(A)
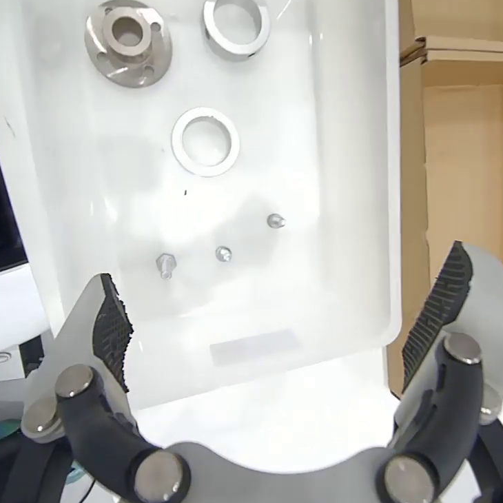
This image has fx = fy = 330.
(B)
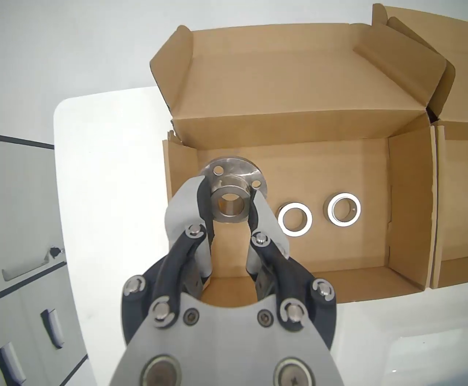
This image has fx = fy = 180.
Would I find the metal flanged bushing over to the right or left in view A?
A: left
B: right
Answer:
A
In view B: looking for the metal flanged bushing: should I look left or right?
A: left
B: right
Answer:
B
